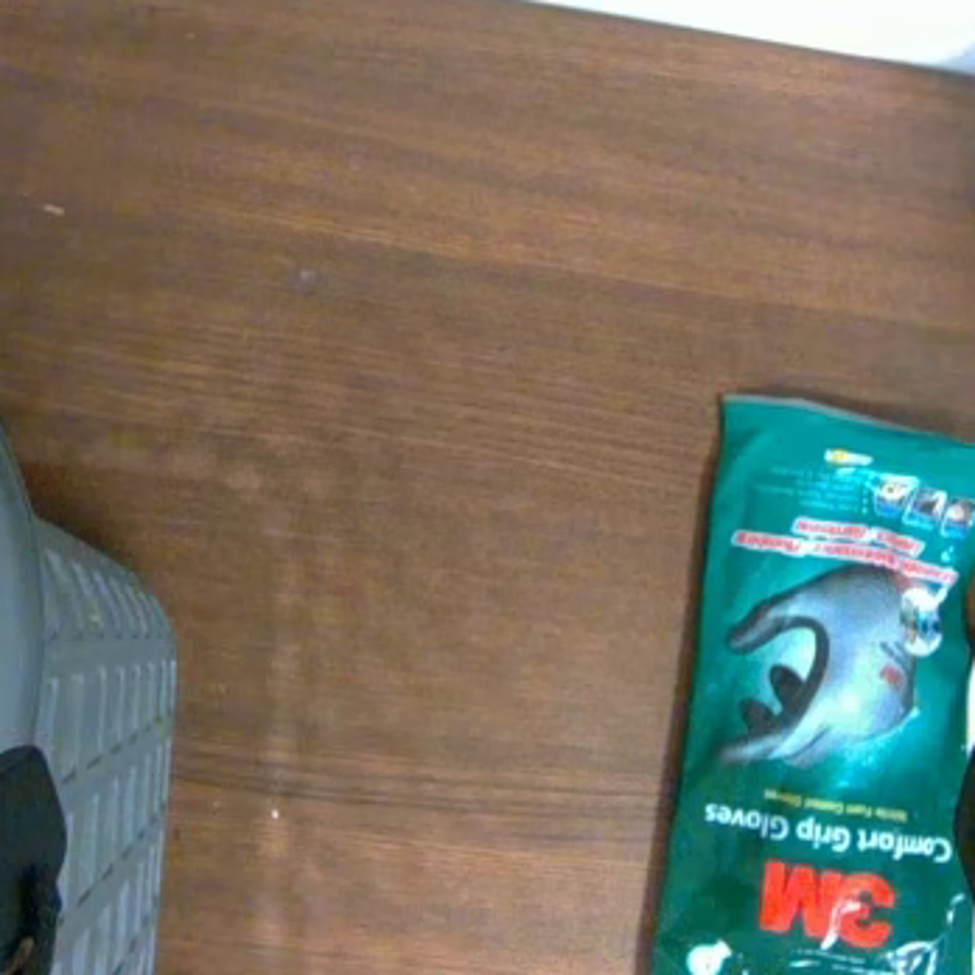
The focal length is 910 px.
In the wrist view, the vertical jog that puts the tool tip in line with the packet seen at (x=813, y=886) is 27.1 cm down.
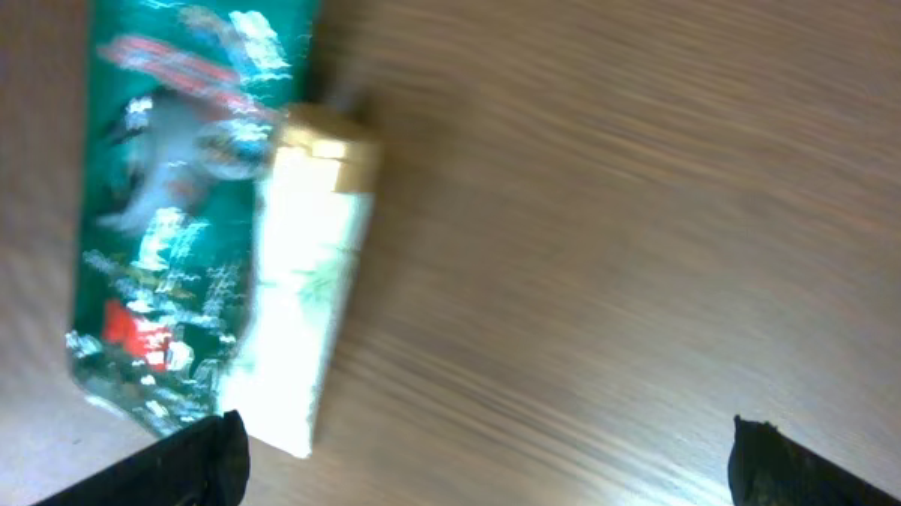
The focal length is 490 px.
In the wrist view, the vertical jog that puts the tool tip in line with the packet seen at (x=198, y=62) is 6.5 cm up.
